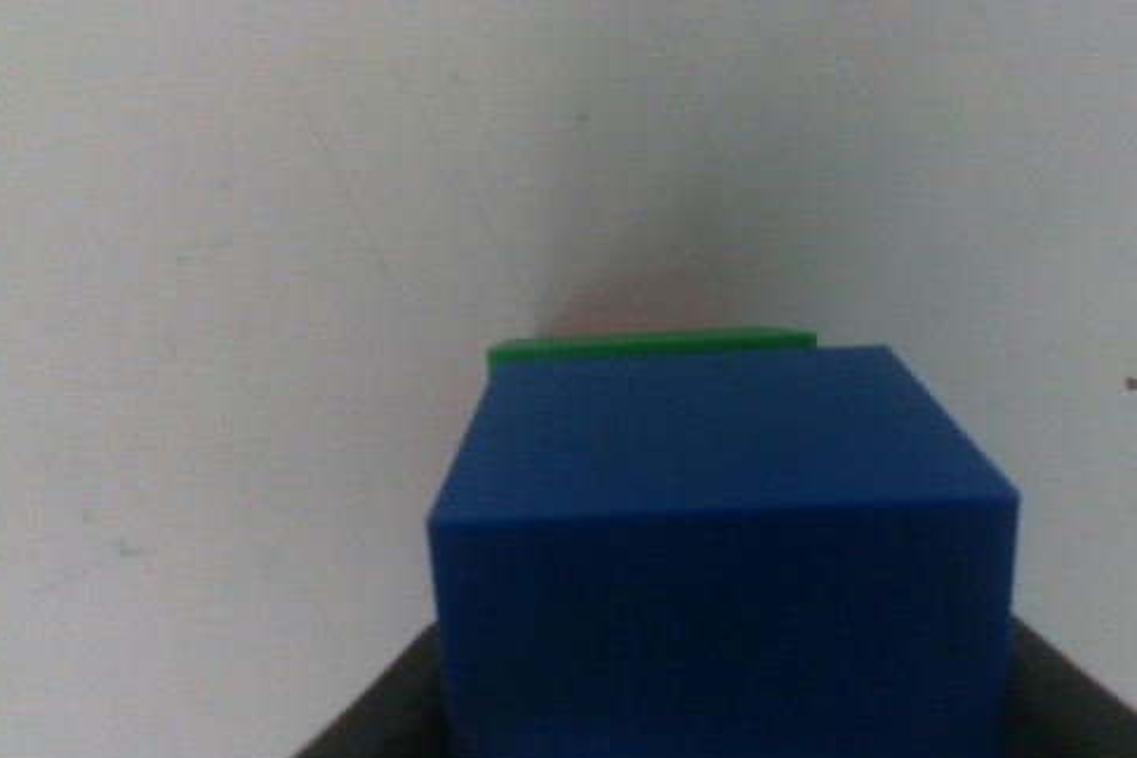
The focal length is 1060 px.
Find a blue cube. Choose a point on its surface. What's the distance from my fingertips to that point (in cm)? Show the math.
Where the fingertips would meet: pixel (719, 701), depth: about 11.9 cm
Blue cube: pixel (723, 519), depth: about 10.4 cm
Ahead = object depth - fingertip depth = 10.4 - 11.9 = -1.5 cm
Right of the fingertips: about 0.0 cm
Down from the fingertips: about -2.2 cm
Straight-line distance = sqrt(ahead^2 + right^2 + down^2) = sqrt((-1.5)^2 + 0.0^2 + (-2.2)^2) = 2.7 cm
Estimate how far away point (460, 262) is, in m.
0.245
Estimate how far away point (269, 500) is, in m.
0.248
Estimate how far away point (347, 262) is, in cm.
24.3
